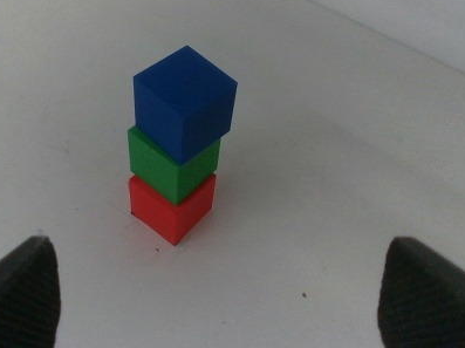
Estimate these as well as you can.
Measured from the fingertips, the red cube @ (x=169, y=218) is 29.3 centimetres away.
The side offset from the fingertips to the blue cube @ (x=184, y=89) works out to 1.2 centimetres to the left.
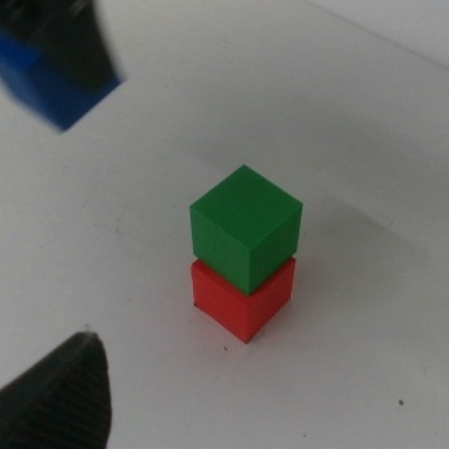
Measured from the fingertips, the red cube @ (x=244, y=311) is 28.9 centimetres away.
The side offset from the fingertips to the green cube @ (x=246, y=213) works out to 2.0 centimetres to the left.
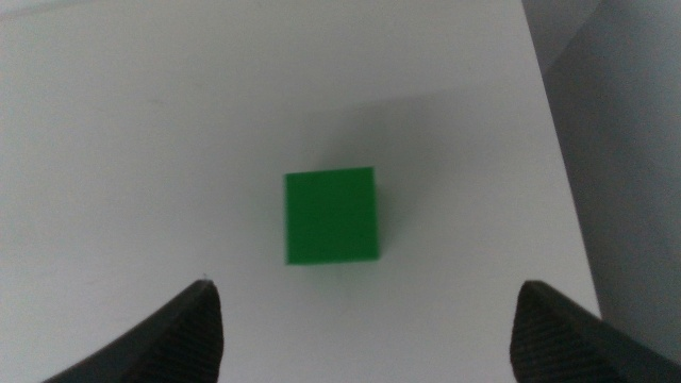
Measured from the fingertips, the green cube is 14.1 centimetres away.
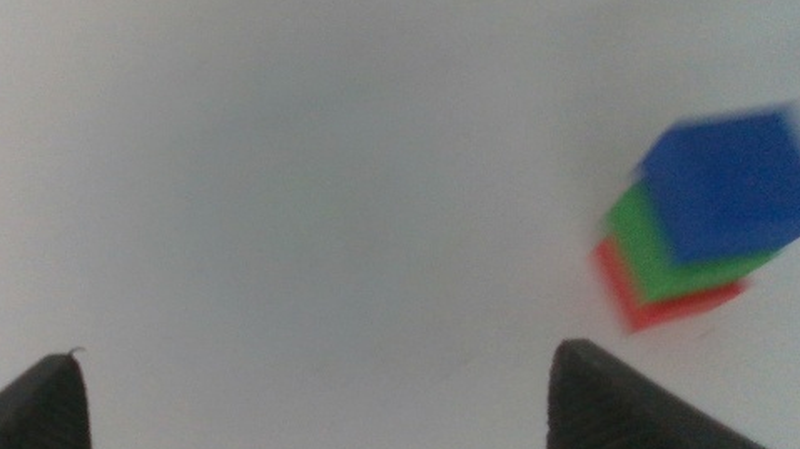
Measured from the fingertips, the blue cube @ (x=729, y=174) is 25.6 centimetres away.
